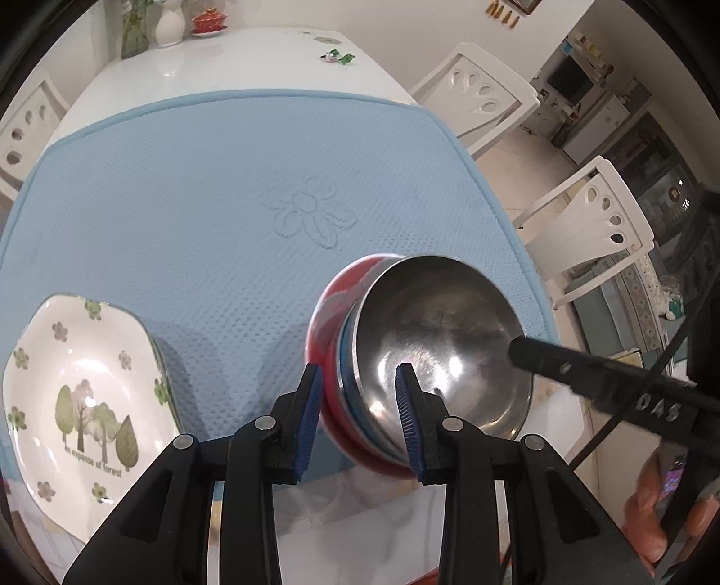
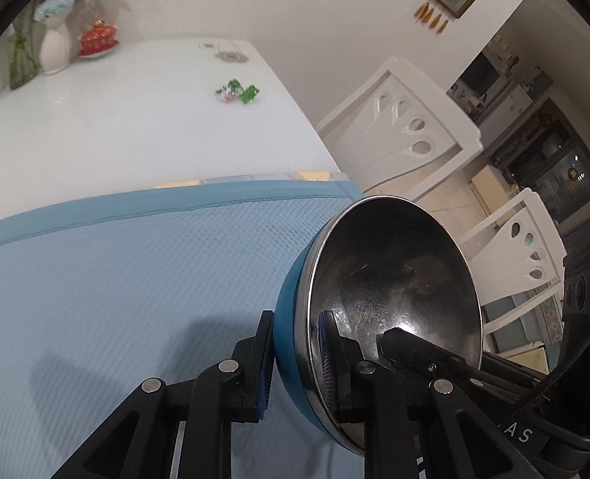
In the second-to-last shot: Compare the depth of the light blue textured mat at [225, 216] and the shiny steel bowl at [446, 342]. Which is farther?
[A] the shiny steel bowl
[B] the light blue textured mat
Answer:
B
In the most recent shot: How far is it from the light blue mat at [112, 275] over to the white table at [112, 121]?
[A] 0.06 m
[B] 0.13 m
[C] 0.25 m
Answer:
C
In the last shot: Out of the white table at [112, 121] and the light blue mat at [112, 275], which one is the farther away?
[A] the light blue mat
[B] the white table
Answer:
B
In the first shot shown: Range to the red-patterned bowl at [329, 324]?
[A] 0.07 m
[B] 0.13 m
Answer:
B
